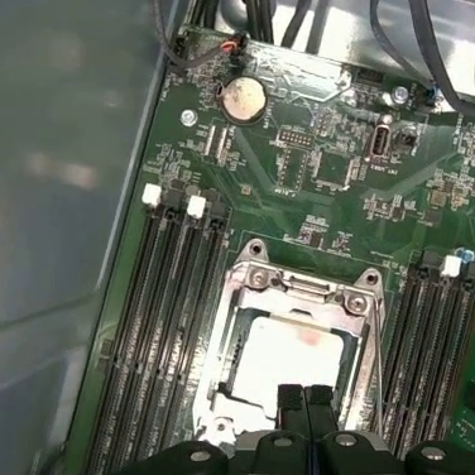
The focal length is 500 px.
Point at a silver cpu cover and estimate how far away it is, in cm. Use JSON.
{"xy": [288, 327], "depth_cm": 22.5}
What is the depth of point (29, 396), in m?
0.19
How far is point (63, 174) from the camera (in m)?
0.17
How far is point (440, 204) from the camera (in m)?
0.23
